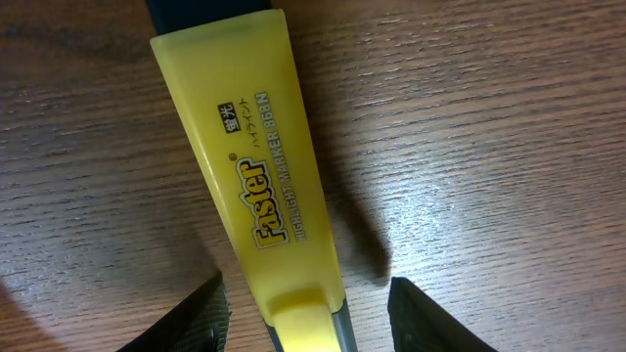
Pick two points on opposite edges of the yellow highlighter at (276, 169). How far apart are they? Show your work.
Real size ≈ 2.4 cm
Endpoints: (209, 185), (315, 161)
Size in the image = √((315 − 209)² + (185 − 161)²) = 109 px
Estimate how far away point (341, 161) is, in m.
0.08
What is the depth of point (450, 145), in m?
0.09
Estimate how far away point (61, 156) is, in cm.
7.6
